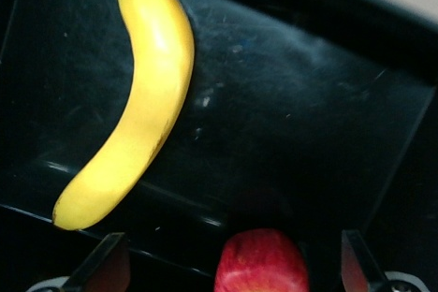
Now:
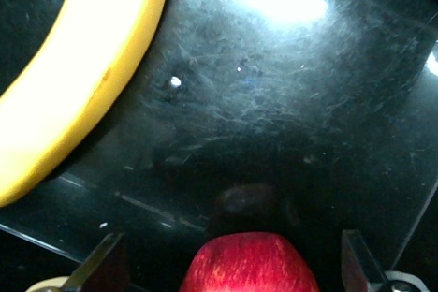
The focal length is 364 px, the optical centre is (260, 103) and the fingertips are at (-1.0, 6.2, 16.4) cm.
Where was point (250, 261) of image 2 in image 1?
[260, 251]
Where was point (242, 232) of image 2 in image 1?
[253, 229]
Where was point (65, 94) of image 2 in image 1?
[134, 155]
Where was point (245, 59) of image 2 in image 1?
[248, 113]
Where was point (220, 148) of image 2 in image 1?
[234, 173]
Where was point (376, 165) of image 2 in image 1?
[343, 177]
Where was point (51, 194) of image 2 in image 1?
[121, 210]
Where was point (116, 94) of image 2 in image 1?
[162, 145]
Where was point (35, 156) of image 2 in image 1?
[115, 194]
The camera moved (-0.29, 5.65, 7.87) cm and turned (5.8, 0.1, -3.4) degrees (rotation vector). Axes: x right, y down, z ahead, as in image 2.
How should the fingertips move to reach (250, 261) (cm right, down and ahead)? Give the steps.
Same point in image 1: (260, 251)
Lens distortion: small
With the camera's turn undone = (260, 251) rotated by (-5.8, -0.1, 3.4) degrees = (249, 296)
Shift in y = 296 − 261 = 35 px
Pixels from centre = 296 − 103 = 193 px
Depth = (focal length × move down − pixels from centre × move ahead) / shift = (364 × 5.65 − 193 × 7.87) / 35 = (2056.6 − 1518.91) / 35 = 537.69 / 35 = 15.4 cm
Right of the camera = (x − centre x) × depth / focal length = (250 − 260) × 15.4 / 364 = -0.4 cm
Down from the camera = (y − centre y) × depth / focal length = (261 − 103) × 15.4 / 364 = 6.7 cm
Offset = (right, down, depth) − fingertips = (-0.4, 6.7, 15.4) − (-1.0, 6.2, 16.4) = (0.6, 0.5, -1.0) cm
Would closing now pinch that exact spot? yes
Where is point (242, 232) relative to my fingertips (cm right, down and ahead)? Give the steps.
Same point in image 1: (253, 229)
Lens distortion: small
With the camera's turn undone = (253, 229) rotated by (-5.8, -0.1, 3.4) degrees = (243, 271)
Shift in y = 271 − 232 = 39 px
Pixels from centre = 271 − 103 = 168 px
Depth = (focal length × move down − pixels from centre × move ahead) / shift = (364 × 5.65 − 168 × 7.87) / 39 = (2056.6 − 1322.16) / 39 = 734.44 / 39 = 18.8 cm
Right of the camera = (x − centre x) × depth / focal length = (242 − 260) × 18.8 / 364 = -0.9 cm
Down from the camera = (y − centre y) × depth / focal length = (232 − 103) × 18.8 / 364 = 6.7 cm
Offset = (right, down, depth) − fingertips = (-0.9, 6.7, 18.8) − (-1.0, 6.2, 16.4) = (0.1, 0.5, 2.4) cm
Would closing now pinch that exact spot? no
